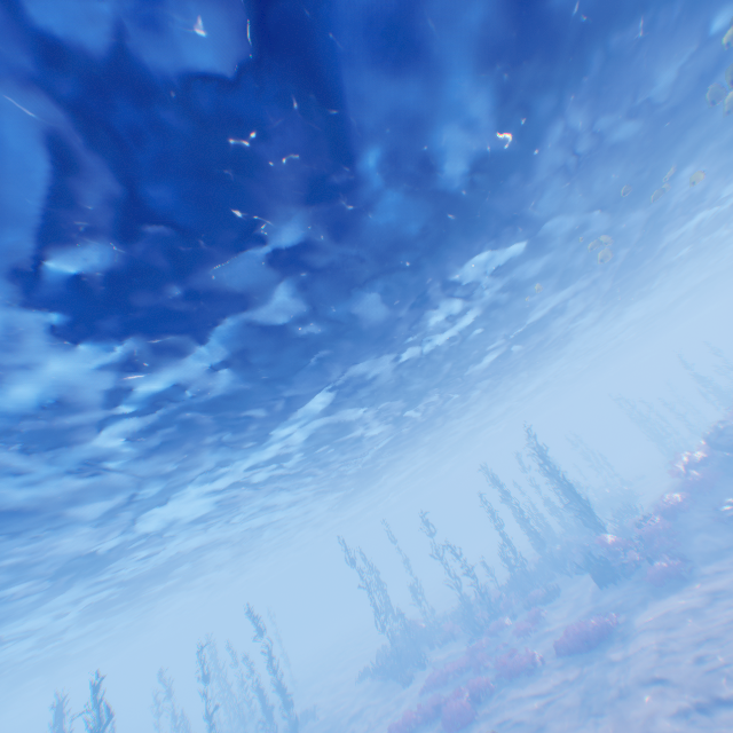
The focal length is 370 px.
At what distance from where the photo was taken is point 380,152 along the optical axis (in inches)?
285

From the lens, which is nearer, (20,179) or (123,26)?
(123,26)

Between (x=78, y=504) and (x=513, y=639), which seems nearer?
(x=78, y=504)

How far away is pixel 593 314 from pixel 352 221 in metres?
24.5

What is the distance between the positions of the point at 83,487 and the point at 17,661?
97.5 ft

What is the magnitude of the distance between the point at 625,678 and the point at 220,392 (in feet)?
49.5

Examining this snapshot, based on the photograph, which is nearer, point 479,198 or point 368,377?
point 479,198

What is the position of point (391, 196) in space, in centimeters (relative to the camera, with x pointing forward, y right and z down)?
(827, 56, -384)

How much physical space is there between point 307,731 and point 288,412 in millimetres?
21393

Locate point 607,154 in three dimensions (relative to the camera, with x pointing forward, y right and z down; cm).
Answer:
(1100, 724, -638)

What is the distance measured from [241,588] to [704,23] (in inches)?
3127

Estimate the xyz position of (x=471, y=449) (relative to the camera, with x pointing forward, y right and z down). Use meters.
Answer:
(61.78, 17.67, 14.00)

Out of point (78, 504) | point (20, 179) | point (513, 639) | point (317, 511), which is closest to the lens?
point (20, 179)

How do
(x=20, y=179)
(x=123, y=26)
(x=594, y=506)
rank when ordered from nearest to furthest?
(x=123, y=26)
(x=20, y=179)
(x=594, y=506)

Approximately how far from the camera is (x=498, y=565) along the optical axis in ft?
118

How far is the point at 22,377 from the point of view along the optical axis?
294 inches

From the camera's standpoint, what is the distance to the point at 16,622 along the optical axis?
20109mm

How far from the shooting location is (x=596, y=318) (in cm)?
2786

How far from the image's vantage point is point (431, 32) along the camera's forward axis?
232 inches

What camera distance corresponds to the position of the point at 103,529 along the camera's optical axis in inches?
615

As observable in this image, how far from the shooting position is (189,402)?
11039mm

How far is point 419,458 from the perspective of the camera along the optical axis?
42344mm

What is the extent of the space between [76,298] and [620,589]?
71.8ft
